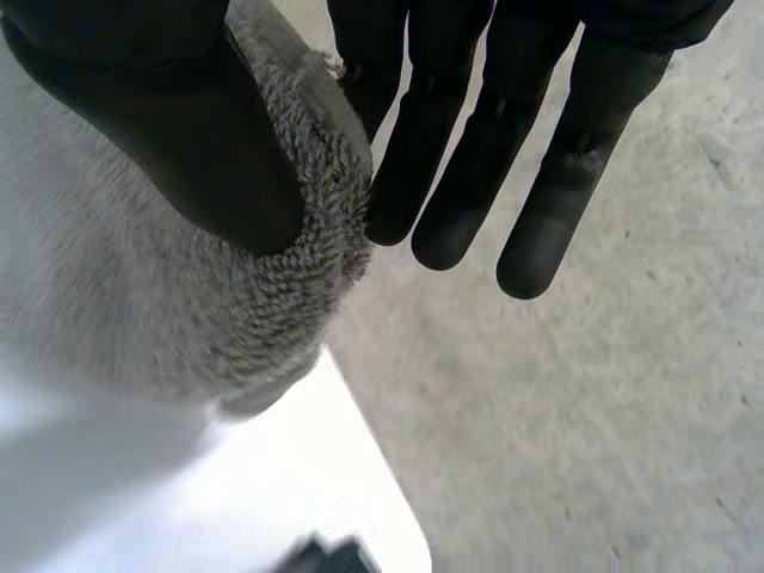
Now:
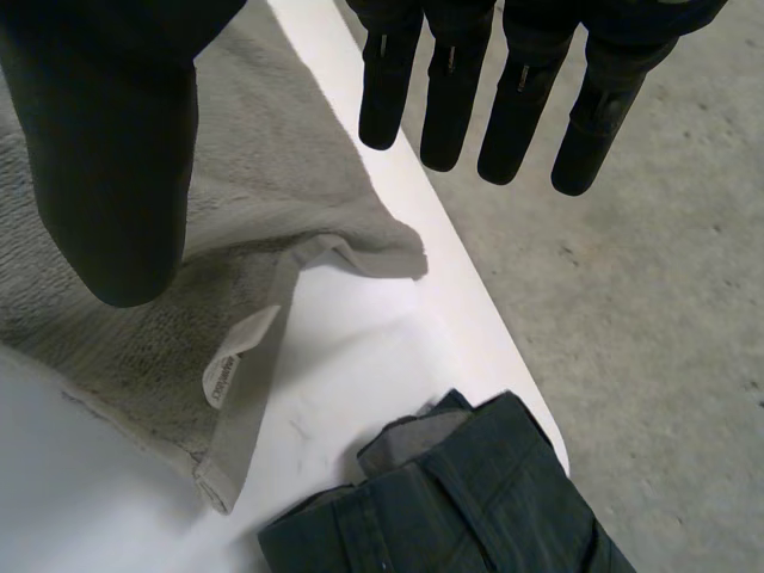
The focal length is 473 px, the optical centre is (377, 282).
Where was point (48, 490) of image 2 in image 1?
out of view
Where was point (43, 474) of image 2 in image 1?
out of view
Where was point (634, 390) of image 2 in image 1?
[479, 504]
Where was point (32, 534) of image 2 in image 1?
out of view
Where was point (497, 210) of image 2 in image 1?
[371, 356]
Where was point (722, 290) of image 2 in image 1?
[534, 426]
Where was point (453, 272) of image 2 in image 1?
[332, 412]
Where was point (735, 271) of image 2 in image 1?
[541, 412]
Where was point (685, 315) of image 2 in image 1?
[511, 444]
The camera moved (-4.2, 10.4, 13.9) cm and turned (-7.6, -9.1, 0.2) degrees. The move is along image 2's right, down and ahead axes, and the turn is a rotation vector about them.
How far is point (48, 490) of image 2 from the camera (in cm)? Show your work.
Match in image 1: out of view, so can't triangulate
Depth ≈ 16.3 cm
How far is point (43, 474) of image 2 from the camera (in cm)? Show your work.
Match in image 1: out of view, so can't triangulate
Depth ≈ 16.4 cm
